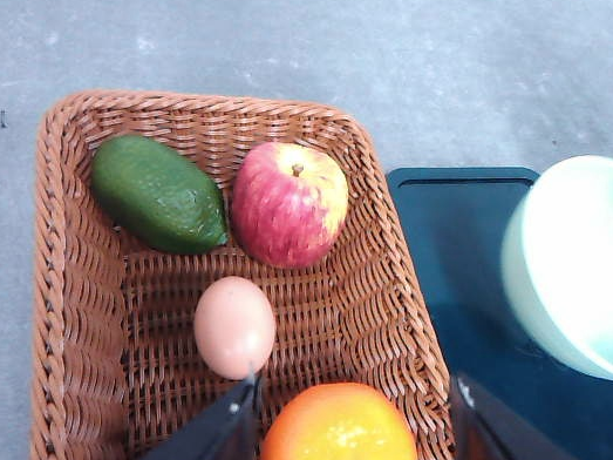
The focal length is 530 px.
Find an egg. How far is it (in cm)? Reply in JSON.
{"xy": [235, 319], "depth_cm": 28.6}
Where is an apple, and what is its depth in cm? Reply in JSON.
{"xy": [290, 202], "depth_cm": 29.8}
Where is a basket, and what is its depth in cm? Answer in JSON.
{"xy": [120, 374], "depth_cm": 28.7}
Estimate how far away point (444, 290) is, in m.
0.397
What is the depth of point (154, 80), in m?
0.415
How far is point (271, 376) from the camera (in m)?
0.318
